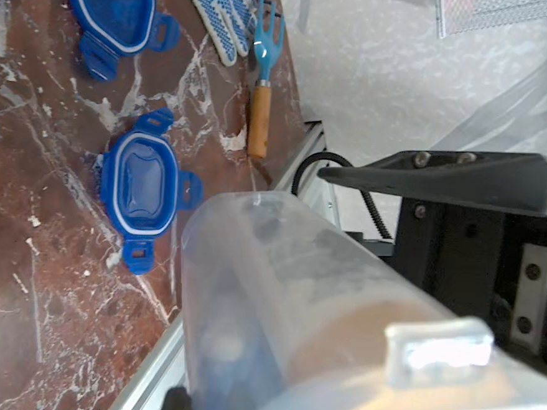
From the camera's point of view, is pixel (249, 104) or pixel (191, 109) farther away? Pixel (249, 104).
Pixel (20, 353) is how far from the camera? Roughly 24.0 cm.
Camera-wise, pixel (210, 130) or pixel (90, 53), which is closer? Pixel (90, 53).
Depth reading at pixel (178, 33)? Roughly 34.5 cm.
